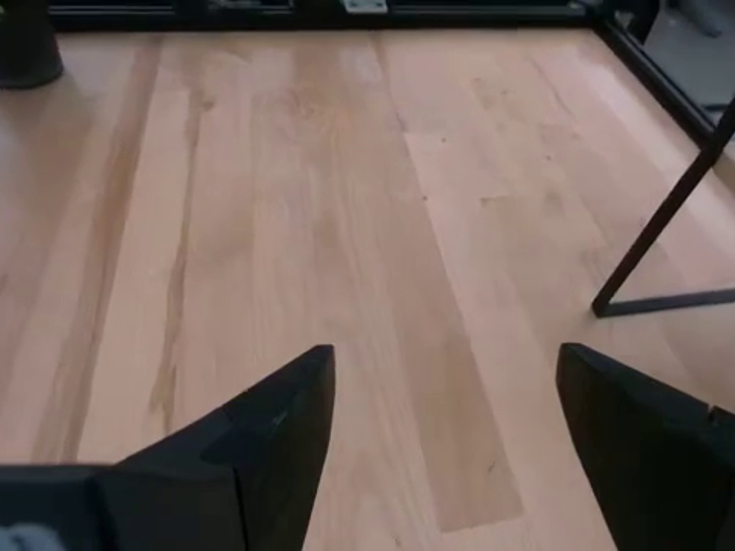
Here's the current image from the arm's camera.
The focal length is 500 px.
### please estimate depth for pixel (711,202)
[inches]
Approximately 17 inches

### For this image, determine the depth of pixel (83,447). [inches]
Approximately 11 inches

### From the camera's point of view, is pixel (40,458) more than 26 inches away? (Y/N)
N

### Could you tell me how far apart pixel (711,202) and pixel (458,181) really are? [inches]
Approximately 9 inches

### distance camera pixel (262,429)
[inches]
Approximately 3 inches

### is pixel (458,181) behind pixel (339,410) depth-wise
(Y/N)
Y

### Checking: how far is pixel (40,458) from pixel (339,410)? [inches]
Approximately 6 inches

